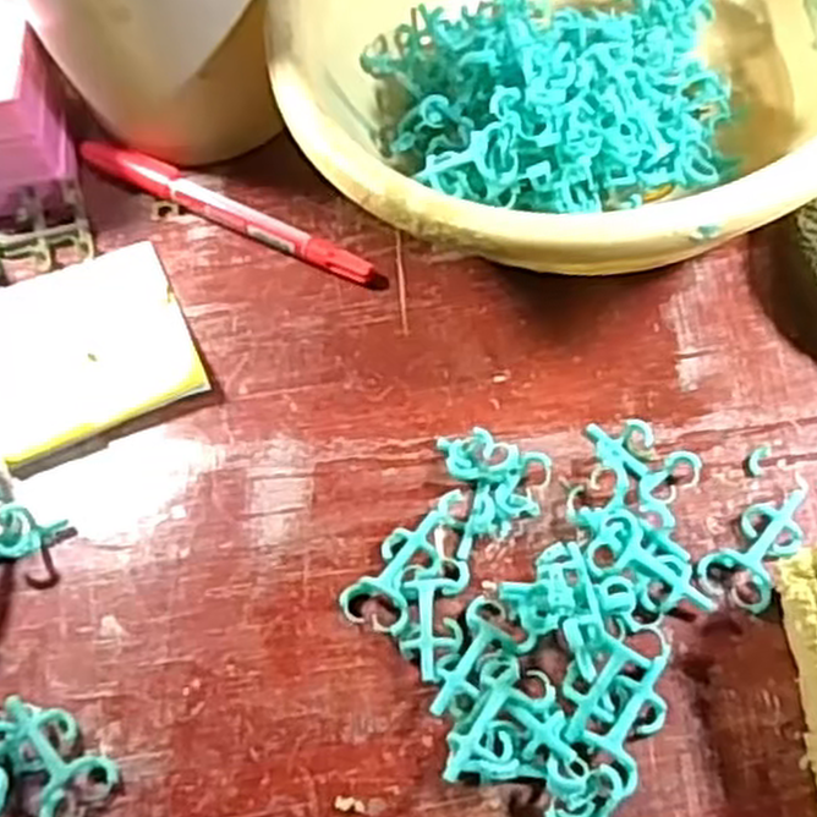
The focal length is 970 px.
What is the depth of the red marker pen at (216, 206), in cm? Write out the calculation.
Opposite edges: (80, 146), (385, 278)
Real span across the line of sight ≈ 13.2 cm
Apparent span = √((385 − 80)² + (278 − 146)²) = 332 px
Depth = focal length × real span / apparent span = 970 × 13.2 / 332 = 38.6 cm
